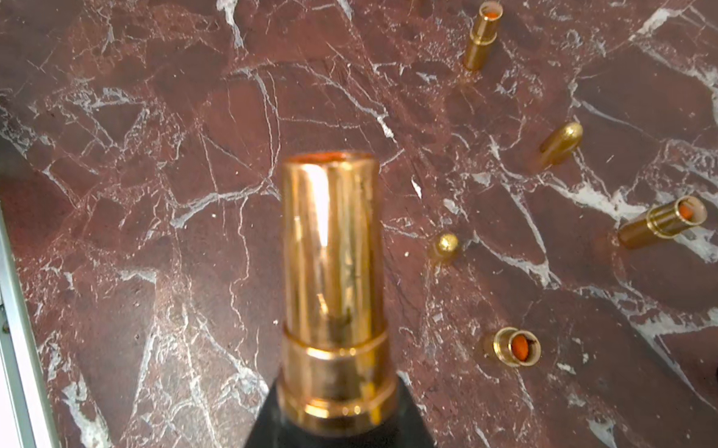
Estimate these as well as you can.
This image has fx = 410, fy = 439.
<question>What is the depth value of pixel (285, 38)? Answer in centimetres.</question>
<answer>It's roughly 35.4 cm from the lens.</answer>
<question>Find out if pixel (324, 32) is farther than 20 cm from the camera</question>
<answer>yes</answer>
<question>Estimate depth: pixel (422, 369). Answer in centimetres.</question>
<answer>29.0 cm, roughly.</answer>
<question>the depth at pixel (694, 229)? Answer in centimetres.</question>
<answer>Roughly 30.3 cm.</answer>
<question>Would you say pixel (705, 122) lies more than 50 cm from where the camera is?</question>
<answer>no</answer>
<question>Pixel (489, 428) and pixel (41, 209): which one is nearer to the camera?</question>
<answer>I'd say pixel (489, 428).</answer>
<question>Work out how far pixel (489, 428) is from pixel (285, 38). Answer in centimetres.</question>
<answer>Just about 32.0 cm.</answer>
<question>distance from pixel (694, 229) to pixel (422, 369)? Answer in centimetres.</question>
<answer>The distance is about 21.0 cm.</answer>
